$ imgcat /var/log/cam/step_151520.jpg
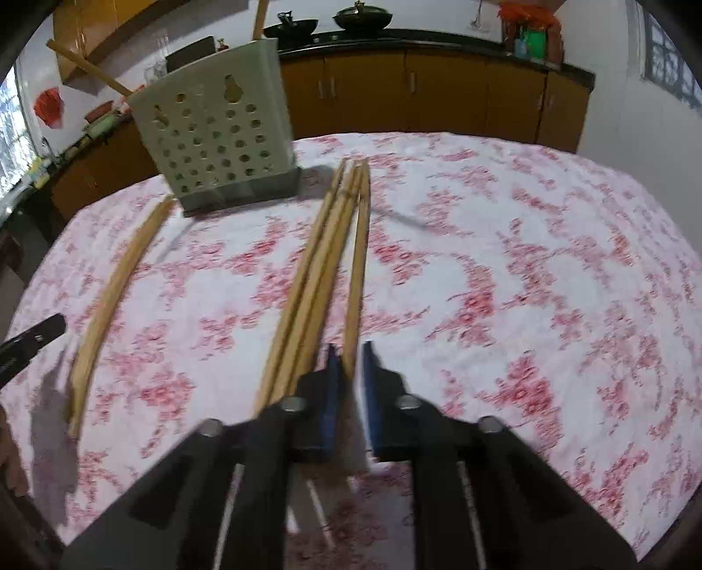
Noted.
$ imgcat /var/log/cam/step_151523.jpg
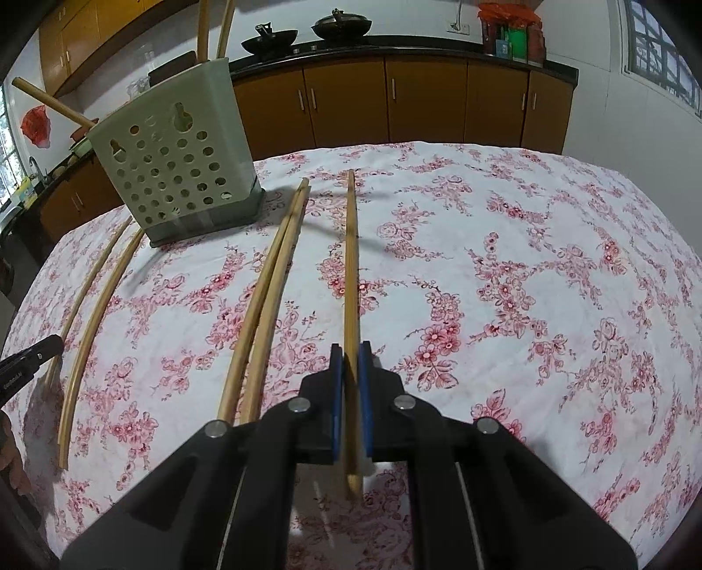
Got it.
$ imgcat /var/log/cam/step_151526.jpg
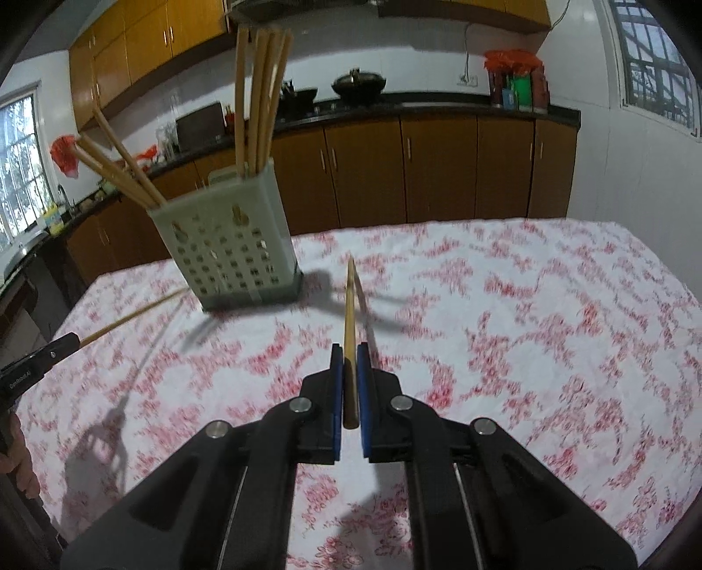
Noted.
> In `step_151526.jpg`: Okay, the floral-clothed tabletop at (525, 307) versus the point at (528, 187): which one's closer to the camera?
the floral-clothed tabletop at (525, 307)
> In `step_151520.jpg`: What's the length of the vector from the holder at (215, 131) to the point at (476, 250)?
approx. 8.7 in
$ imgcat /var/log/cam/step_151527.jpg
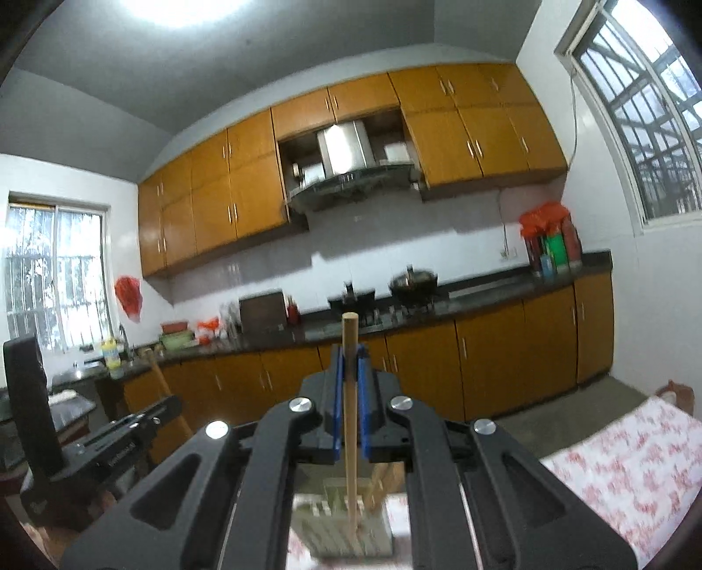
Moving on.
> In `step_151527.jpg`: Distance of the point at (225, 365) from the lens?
approx. 62.9 in
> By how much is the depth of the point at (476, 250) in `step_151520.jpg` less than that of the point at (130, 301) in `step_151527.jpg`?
62.9 in
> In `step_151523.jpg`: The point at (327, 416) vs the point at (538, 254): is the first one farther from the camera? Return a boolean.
false
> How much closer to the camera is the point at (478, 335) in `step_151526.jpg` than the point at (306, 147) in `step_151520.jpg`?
3.2 in
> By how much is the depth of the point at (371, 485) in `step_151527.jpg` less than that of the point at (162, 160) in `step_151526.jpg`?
55.3 in
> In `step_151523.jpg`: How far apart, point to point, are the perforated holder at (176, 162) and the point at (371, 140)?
approx. 50.5 in
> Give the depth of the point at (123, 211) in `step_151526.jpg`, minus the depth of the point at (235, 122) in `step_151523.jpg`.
47.2 in
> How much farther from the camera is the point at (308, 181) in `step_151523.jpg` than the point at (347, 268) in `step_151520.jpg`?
3.4 in
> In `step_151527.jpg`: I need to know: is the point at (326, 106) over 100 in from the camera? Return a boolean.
false
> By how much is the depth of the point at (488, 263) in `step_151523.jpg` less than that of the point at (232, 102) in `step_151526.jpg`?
51.6 in
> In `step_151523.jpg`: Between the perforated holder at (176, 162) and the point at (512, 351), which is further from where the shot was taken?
the perforated holder at (176, 162)
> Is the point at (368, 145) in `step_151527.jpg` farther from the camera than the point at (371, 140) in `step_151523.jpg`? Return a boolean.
true
